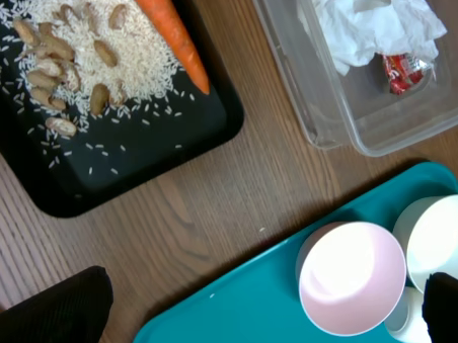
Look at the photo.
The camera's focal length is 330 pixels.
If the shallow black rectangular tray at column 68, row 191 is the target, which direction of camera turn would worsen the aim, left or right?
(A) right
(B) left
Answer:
(A) right
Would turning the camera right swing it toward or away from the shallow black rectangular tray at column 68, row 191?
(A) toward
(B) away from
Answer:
(B) away from
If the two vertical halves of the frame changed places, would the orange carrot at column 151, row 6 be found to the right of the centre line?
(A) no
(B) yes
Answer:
(B) yes
